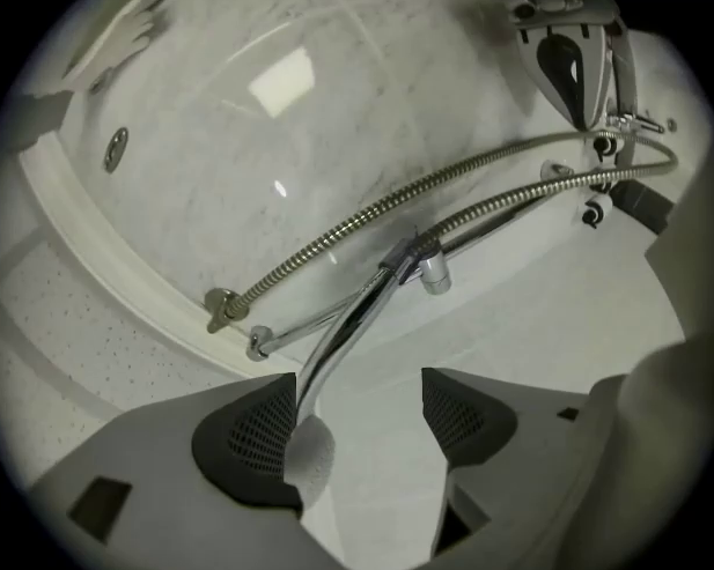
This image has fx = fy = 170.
nearer to lens (the surface at (484, 142) / the shower head handle @ (337, 339))	The shower head handle @ (337, 339)
the shower head handle @ (337, 339) → the surface at (262, 238) length	16.2 cm
the surface at (433, 361) distance from lens	33.6 cm
the surface at (481, 226) depth value	19.3 cm
